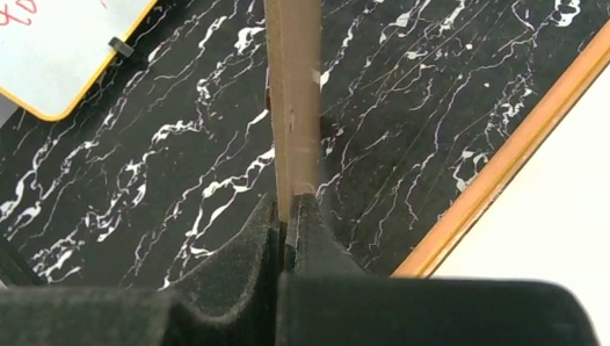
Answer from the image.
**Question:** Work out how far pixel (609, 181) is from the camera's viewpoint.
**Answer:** 0.396m

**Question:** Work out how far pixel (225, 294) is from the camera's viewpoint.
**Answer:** 0.077m

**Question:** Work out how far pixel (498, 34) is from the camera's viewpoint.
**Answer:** 0.484m

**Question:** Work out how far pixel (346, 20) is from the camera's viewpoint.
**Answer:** 0.555m

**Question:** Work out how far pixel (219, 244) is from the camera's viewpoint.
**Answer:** 0.498m

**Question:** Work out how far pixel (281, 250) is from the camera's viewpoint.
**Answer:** 0.107m

